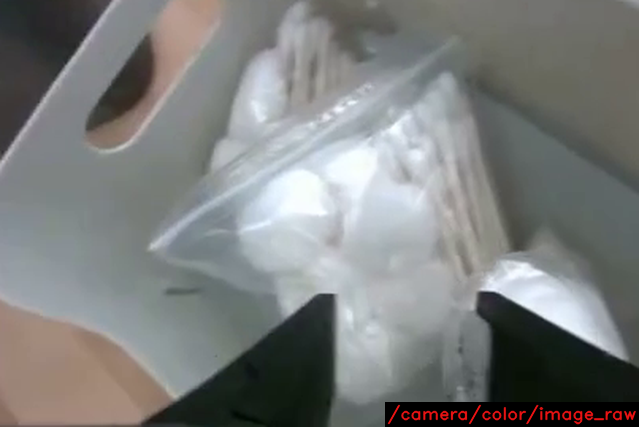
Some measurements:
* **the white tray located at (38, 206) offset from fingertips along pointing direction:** 0.038 meters
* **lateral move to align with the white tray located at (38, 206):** left by 0.100 meters
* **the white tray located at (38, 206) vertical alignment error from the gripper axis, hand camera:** up by 0.013 meters
